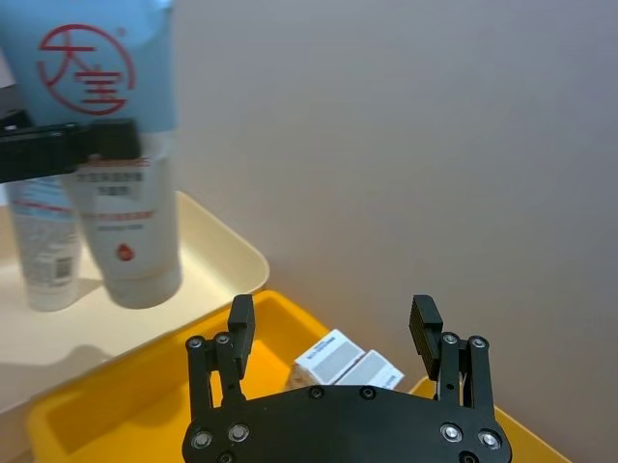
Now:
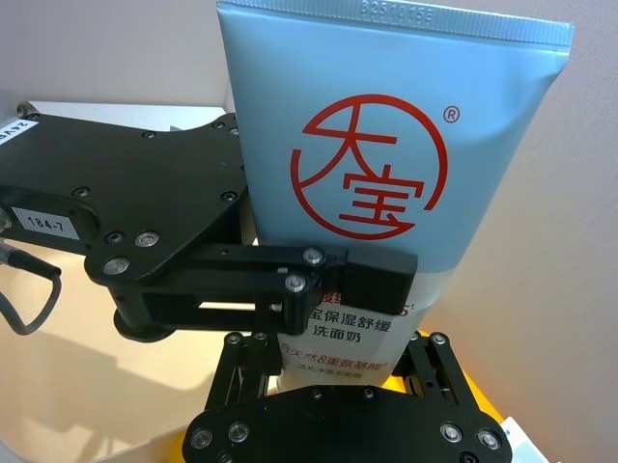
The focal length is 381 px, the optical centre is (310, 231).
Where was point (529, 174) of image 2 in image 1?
[317, 136]
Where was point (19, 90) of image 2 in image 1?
out of view
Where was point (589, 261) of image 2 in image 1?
[366, 190]
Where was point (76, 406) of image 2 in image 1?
out of view
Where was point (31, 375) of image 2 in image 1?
out of view
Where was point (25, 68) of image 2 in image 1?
out of view
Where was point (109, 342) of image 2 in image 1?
out of view
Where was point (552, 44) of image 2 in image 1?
out of view
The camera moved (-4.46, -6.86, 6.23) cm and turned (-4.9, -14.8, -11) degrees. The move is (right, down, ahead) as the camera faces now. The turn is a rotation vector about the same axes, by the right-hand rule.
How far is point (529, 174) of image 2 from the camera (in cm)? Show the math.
Same point in image 1: (317, 136)
Lens distortion: small
Without the rotation = (317, 136) rotated by (4.9, 14.8, 11) degrees = (442, 108)
Parallax in x = 442 - 529 = -87 px
Pixels from centre = 442 - 310 = 132 px
Depth = (focal length * move right - pixels from centre * move ahead) / parallax = (381 * (-4.46) - 132 * 6.23) / (-87) = (-1699.26 - 822.36) / (-87) = -2521.62 / (-87) = 29.0 cm
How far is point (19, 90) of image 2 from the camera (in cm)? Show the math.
Same point in image 1: out of view, so can't triangulate
Estimated depth: about 56.5 cm
